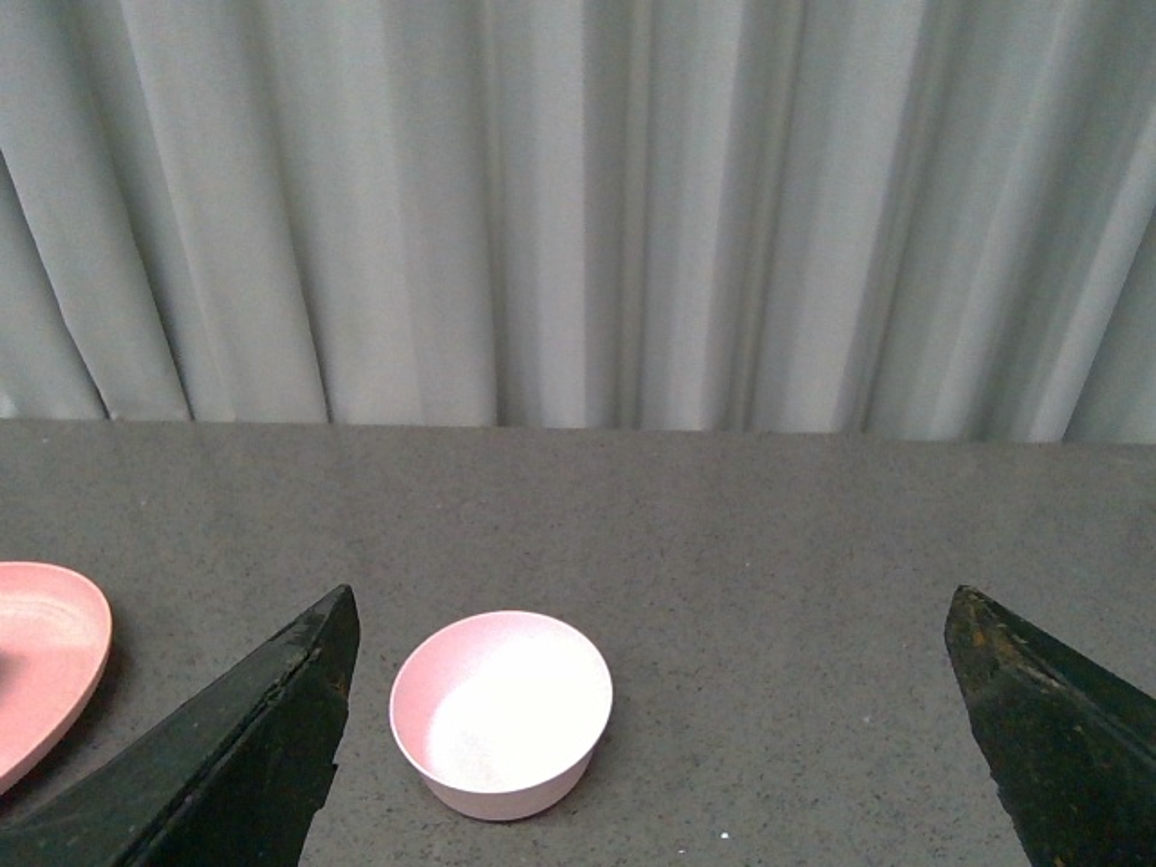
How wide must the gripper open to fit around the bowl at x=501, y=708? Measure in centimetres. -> ~12.3 cm
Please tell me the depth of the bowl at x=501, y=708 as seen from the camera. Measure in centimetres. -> ~43.8 cm
